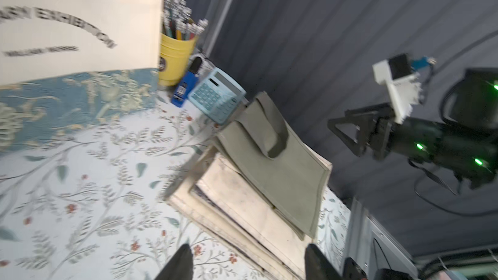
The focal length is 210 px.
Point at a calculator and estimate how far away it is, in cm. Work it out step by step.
Pixel: (217, 94)
Edges: (201, 81), (234, 109)
Size in pixels = √((234 - 201)² + (109 - 81)²) = 43 px
Physical size ≈ 12.1 cm
Depth = focal length × physical size / size in pixels = 210 × 12.1 / 43 = 59.1 cm
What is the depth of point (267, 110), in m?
0.560
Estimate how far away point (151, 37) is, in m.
0.382
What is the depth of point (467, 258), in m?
0.586
